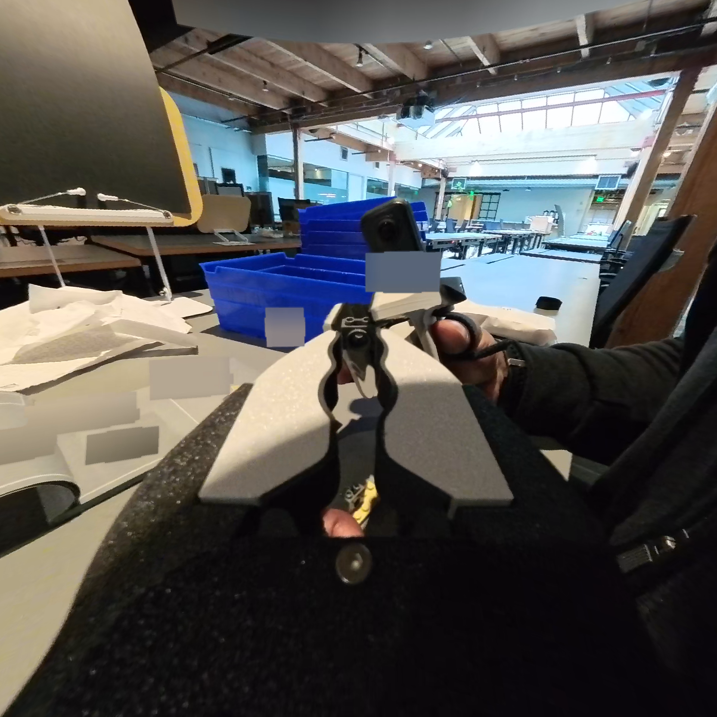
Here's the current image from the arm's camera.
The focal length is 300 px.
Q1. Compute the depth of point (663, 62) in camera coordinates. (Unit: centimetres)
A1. Around 391.2 centimetres.

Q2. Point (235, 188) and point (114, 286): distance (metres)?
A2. Roughly 1.462 metres.

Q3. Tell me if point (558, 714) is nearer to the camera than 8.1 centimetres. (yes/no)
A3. Yes.

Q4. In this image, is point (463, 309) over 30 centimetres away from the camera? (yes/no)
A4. Yes.

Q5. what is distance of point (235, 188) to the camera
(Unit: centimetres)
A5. About 250.4 centimetres.

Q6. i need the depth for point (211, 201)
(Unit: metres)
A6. Depth: 1.792 metres.

